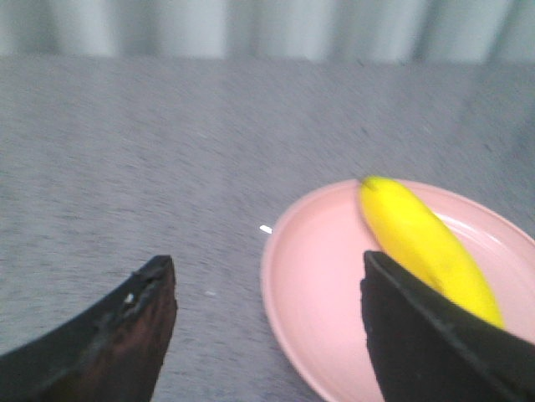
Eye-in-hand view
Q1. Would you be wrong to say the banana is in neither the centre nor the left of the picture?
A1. no

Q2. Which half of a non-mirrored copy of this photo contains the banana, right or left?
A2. right

